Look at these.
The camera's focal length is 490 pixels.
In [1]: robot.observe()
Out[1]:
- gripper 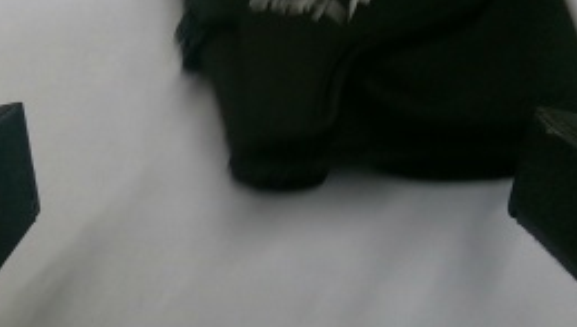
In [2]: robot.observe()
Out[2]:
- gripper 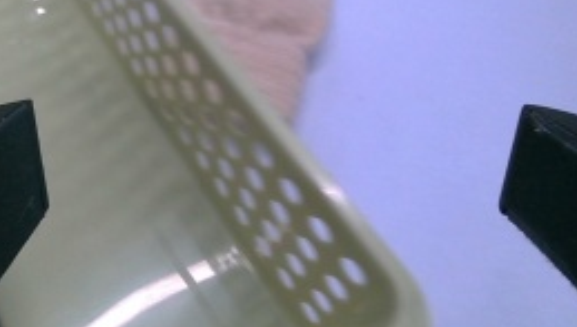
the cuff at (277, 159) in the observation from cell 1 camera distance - 0.11m
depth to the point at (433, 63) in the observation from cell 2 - 0.29m
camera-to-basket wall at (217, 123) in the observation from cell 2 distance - 0.19m
